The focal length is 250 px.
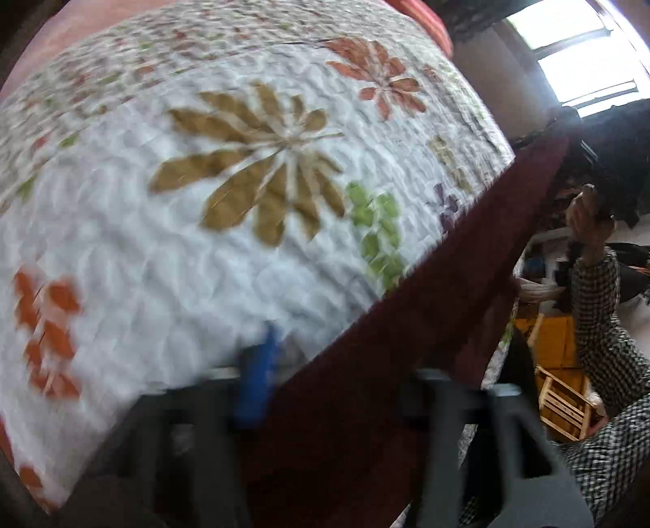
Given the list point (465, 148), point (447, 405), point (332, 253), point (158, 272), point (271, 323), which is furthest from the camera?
point (465, 148)

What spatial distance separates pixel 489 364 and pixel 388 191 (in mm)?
259

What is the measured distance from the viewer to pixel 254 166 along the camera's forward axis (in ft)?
0.455

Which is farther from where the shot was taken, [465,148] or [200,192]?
[465,148]

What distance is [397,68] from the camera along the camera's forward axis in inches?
10.12

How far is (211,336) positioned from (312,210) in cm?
9.6

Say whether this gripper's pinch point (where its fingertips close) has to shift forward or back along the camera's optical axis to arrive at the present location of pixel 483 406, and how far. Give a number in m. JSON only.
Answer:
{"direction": "back", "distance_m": 0.070}

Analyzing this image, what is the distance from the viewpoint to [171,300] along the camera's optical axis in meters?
0.105

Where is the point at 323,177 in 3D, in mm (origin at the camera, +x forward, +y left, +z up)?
(165, 2, 62)

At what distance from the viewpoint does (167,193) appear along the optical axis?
109 millimetres

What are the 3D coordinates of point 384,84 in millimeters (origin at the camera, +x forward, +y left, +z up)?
(229, -67, 214)

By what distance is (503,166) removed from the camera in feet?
1.448

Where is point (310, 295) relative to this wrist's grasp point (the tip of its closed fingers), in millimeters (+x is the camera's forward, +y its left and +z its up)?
(16, 9, 18)

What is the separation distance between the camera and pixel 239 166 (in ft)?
0.438

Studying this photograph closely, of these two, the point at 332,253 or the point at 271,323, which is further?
the point at 332,253

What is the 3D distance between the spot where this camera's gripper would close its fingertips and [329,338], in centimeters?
2.1

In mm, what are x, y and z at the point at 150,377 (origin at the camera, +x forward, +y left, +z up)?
(92, 87, -55)

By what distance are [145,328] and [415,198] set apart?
0.753 feet

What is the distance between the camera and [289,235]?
14.5 cm

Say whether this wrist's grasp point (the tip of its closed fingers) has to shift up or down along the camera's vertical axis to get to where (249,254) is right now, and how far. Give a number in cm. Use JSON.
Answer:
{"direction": "up", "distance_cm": 4.2}

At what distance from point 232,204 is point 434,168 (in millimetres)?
224

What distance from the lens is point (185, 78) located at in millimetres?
116

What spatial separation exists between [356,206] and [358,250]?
33 millimetres

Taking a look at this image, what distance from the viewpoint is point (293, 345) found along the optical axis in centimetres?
13.6

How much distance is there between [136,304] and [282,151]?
0.127 meters

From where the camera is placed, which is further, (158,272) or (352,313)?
(352,313)

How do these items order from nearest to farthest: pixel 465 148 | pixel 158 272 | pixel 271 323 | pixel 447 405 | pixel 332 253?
pixel 447 405
pixel 158 272
pixel 271 323
pixel 332 253
pixel 465 148
